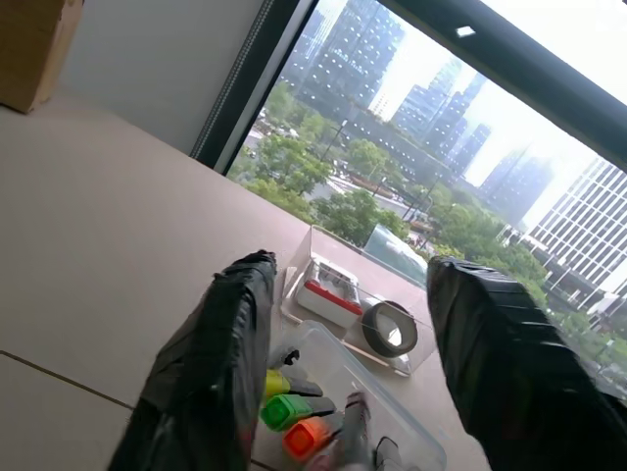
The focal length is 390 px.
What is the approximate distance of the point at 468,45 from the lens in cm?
88.4

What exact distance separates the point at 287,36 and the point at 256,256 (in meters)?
0.845

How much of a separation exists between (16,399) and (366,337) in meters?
0.304

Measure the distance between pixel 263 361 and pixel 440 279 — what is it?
45 mm

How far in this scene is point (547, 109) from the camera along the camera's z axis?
940 mm

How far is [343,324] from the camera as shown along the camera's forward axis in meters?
0.398

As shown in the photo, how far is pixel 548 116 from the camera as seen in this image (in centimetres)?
95.3

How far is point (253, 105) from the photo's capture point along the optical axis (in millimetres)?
896

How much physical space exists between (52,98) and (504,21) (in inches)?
35.01

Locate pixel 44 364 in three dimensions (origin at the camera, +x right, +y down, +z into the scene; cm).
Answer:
(-13.2, 6.5, 19.1)

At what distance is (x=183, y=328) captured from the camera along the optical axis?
72 millimetres

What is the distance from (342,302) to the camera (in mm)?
396

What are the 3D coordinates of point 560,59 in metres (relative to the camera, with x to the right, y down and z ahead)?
(0.585, -0.407, 0.885)

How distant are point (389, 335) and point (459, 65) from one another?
814mm

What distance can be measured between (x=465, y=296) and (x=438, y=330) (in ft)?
0.056

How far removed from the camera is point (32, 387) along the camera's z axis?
0.588 ft

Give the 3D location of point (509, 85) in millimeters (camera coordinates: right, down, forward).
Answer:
(484, -359, 920)

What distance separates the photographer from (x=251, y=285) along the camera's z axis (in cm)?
7.6
